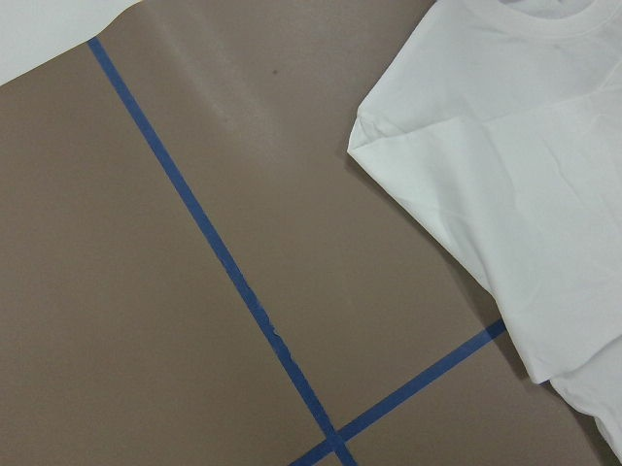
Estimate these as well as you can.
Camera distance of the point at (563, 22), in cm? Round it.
42
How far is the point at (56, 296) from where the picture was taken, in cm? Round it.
36
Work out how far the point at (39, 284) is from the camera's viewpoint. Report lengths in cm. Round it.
36
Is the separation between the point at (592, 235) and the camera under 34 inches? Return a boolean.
True
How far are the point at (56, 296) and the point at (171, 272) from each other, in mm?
92
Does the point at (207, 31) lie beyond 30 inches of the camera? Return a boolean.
False
